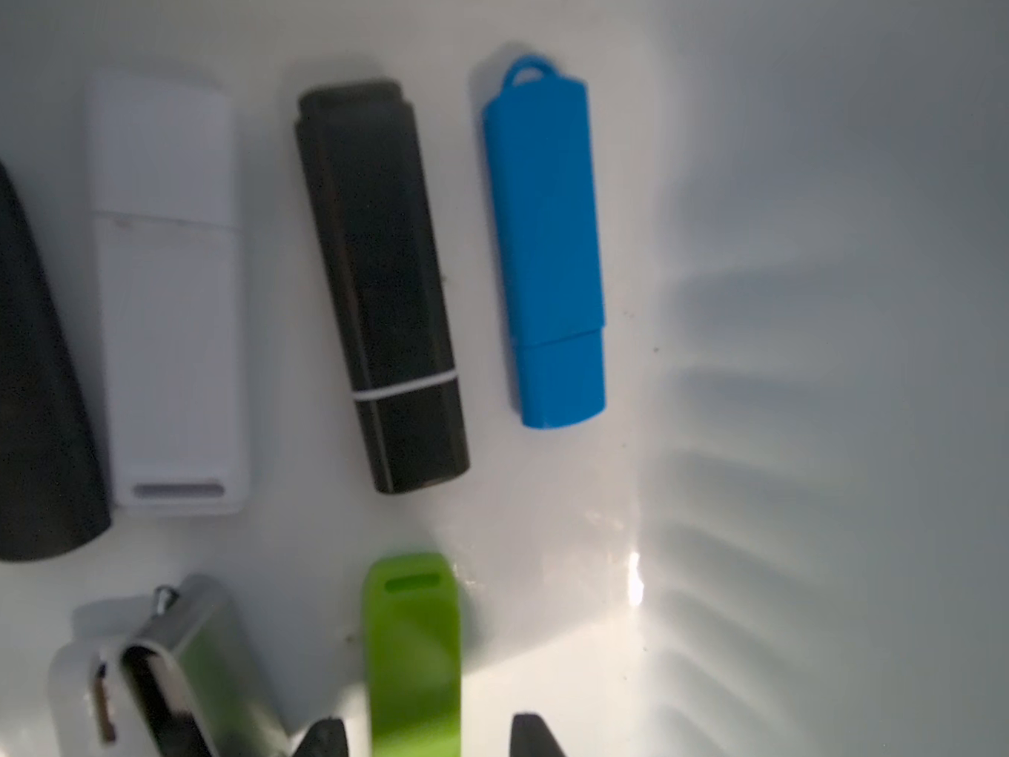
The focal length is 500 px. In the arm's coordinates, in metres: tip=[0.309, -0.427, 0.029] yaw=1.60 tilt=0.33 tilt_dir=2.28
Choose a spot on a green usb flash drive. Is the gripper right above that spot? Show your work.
Green usb flash drive: pixel (413, 655)
Spot straight below the gripper: (430, 694)
Offset right in the image ≈ -0.004 m
Offset up in the image ≈ 0.009 m
Image right, in the arm's axes = (cos(yaw), sin(yaw)) = (cos(1.60), sin(1.60)) = (-0.029, 1.000)
Image up, in the arm's axes = (-sin(yaw), cos(yaw)) = (-1.000, -0.029)
Move = offset right × image right + offset up × image up = -0.004 × (-0.029, 1.000) + 0.009 × (-1.000, -0.029) = (-0.009, -0.004) m
Target = tip + move = (0.309, -0.427) + (-0.009, -0.004) = (0.300, -0.431) m
Length of the move = √((-0.009)² + (-0.004)²) = 0.010 m
Lined up (within 0.02 m)? 0.010 < 0.02, so yes
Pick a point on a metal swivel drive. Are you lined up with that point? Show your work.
Metal swivel drive: pixel (190, 692)
Spot straight below the gripper: (430, 694)
Offset right in the image ≈ -0.042 m
Offset up in the image ≈ 0.013 m
Image right, in the arm's axes = (cos(yaw), sin(yaw)) = (cos(1.60), sin(1.60)) = (-0.029, 1.000)
Image up, in the arm's axes = (-sin(yaw), cos(yaw)) = (-1.000, -0.029)
Move = offset right × image right + offset up × image up = -0.042 × (-0.029, 1.000) + 0.013 × (-1.000, -0.029) = (-0.012, -0.042) m
Target = tip + move = (0.309, -0.427) + (-0.012, -0.042) = (0.297, -0.469) m
Length of the move = √((-0.012)² + (-0.042)²) = 0.044 m
Lined up (within 0.02 m)? 0.044 ≥ 0.02, so no
